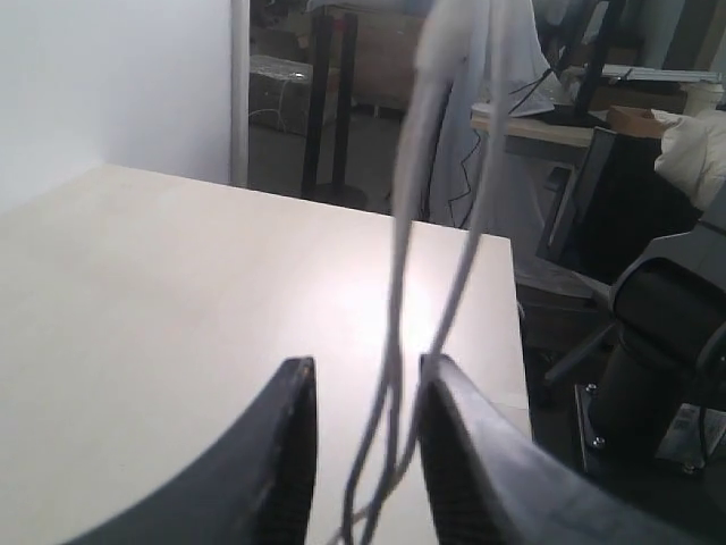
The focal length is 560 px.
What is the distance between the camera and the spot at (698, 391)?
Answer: 0.431 meters
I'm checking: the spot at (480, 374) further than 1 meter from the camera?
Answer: no
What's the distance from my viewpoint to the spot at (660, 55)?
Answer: 3.263 meters
